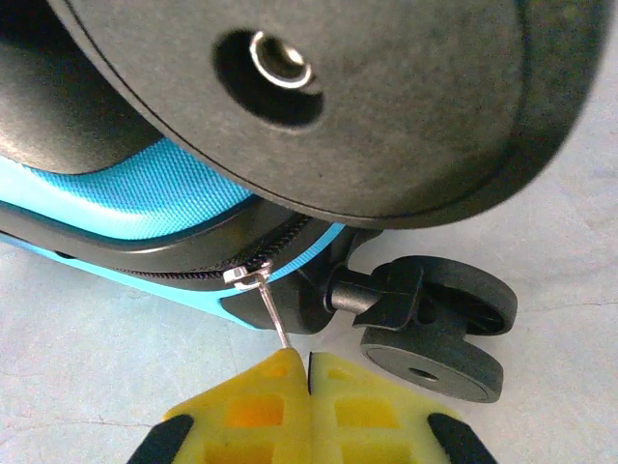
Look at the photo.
> Of the surface at (82, 274) and the black wheel at pixel (435, 330), which is a longer way from the camera? Tell me briefly.
the surface at (82, 274)
> Of the surface at (70, 355) and the surface at (498, 316), which is a longer way from the camera? Tell me briefly.
the surface at (70, 355)
> Of the surface at (155, 371) and the surface at (567, 428), which is a longer way from the camera? Tell me briefly.
the surface at (155, 371)
> Estimate how far the surface at (498, 316) lies from the black wheel at pixel (435, 330) in the physical scene. [metres] Answer in a sentence.
They're about 0.027 m apart.
